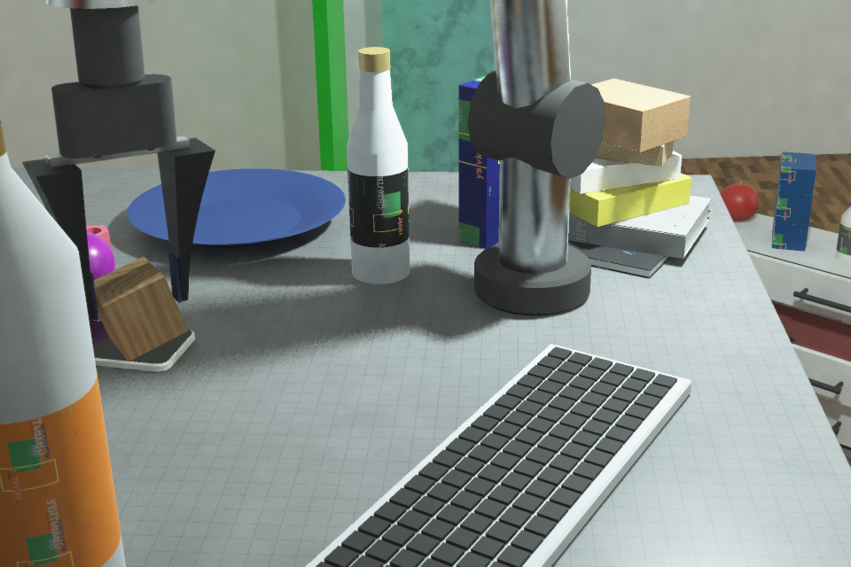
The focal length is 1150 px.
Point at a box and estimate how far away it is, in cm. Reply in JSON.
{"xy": [642, 115], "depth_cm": 114.8}
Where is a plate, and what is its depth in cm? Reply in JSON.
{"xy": [247, 207], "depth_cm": 135.2}
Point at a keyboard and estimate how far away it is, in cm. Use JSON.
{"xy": [518, 469], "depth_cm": 82.4}
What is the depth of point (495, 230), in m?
1.245
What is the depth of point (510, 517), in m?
0.772
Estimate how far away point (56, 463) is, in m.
0.648
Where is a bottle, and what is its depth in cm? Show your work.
Position in the image: (378, 178)
Edges: (374, 47), (380, 283)
Size in pixels = √((380 - 374)² + (283 - 47)²) = 236 px
Actual size ≈ 23.6 cm
Distance = focal length × actual size / size in pixels = 1150 × 23.6 / 236 = 115.0 cm
